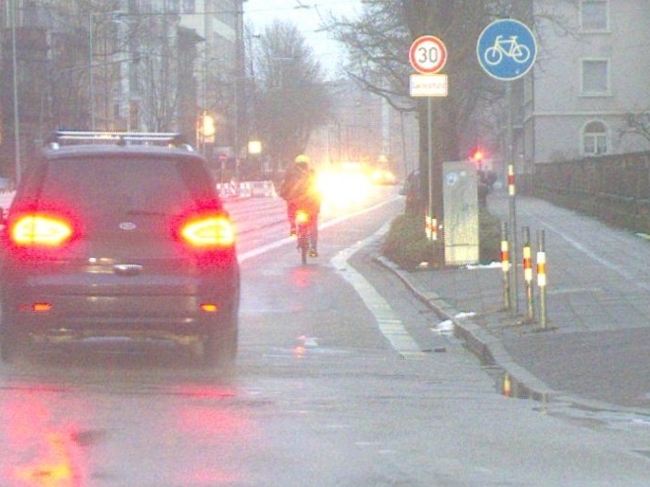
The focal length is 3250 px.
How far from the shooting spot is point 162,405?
69.1 feet

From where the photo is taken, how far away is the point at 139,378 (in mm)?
24358

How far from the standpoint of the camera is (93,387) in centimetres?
2409

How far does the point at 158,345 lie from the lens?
80.4ft

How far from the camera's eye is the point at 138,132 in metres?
25.7

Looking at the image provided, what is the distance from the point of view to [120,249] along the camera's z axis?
24145 mm

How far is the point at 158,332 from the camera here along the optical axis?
24.4 meters

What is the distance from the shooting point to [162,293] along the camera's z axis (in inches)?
958

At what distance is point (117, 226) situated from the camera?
2445 cm
